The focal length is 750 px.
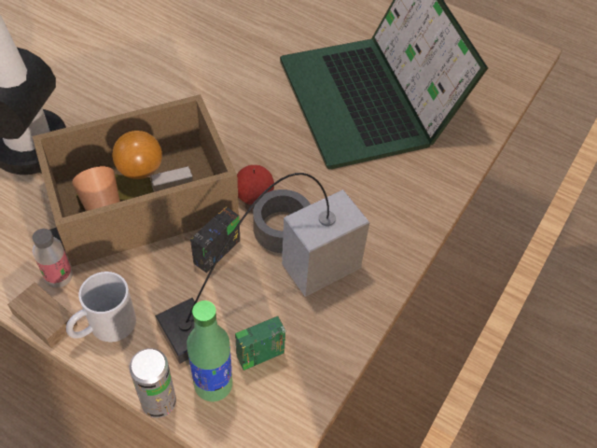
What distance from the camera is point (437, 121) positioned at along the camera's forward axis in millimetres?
1438

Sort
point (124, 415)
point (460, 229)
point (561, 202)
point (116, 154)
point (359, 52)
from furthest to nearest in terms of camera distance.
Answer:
point (460, 229) → point (124, 415) → point (359, 52) → point (116, 154) → point (561, 202)

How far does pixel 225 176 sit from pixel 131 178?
19.5cm

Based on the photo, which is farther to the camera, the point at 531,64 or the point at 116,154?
the point at 531,64

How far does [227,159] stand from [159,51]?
0.45 m

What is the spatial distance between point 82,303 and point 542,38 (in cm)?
216.3

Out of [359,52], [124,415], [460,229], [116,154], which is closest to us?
[116,154]

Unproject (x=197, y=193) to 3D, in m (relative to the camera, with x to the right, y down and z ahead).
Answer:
(-0.169, -0.051, 1.255)

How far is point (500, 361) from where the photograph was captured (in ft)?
6.50

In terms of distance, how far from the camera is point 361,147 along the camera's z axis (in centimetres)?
144.8

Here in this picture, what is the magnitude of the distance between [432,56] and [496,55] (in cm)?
25.3

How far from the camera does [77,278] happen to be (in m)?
1.27

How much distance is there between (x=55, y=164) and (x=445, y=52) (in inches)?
29.41

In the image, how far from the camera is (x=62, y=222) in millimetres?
1186

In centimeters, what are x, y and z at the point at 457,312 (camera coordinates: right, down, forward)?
(43.6, 24.1, 206.2)

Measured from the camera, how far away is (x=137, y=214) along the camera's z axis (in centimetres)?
123.7

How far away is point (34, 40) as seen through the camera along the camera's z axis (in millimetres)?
1602

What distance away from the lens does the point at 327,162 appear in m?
1.42

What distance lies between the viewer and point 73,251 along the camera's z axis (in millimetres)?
1249

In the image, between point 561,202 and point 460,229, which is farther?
point 460,229

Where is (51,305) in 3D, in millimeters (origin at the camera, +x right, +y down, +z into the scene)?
(-393, 130, 1198)

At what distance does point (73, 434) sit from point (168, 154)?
2.653 feet

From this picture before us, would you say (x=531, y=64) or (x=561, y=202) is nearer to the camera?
(x=561, y=202)
